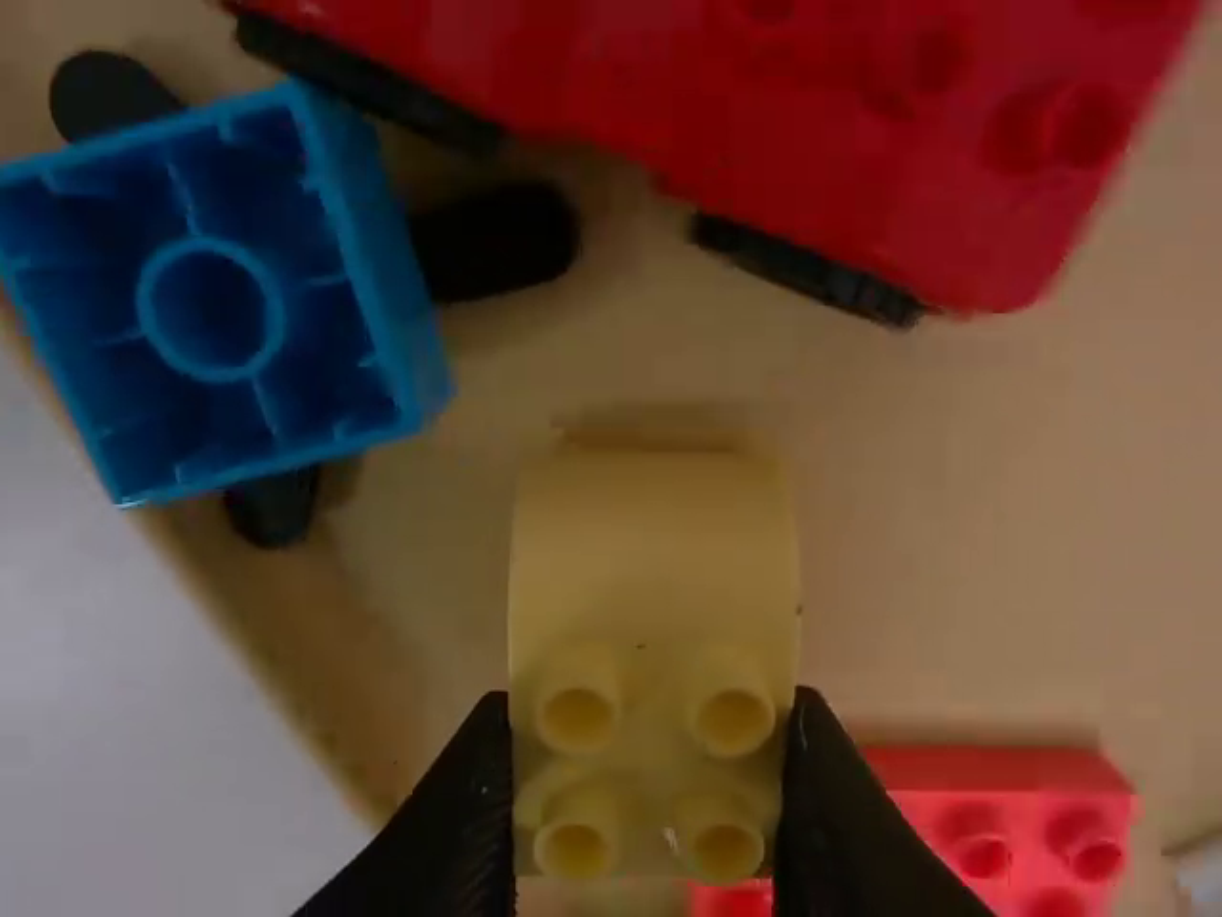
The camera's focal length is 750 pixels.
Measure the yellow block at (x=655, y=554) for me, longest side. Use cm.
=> 5.6 cm, roughly.
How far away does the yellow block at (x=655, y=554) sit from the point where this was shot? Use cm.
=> It's about 8.0 cm away.
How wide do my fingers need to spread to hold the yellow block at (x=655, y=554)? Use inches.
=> Something like 1.2 in.
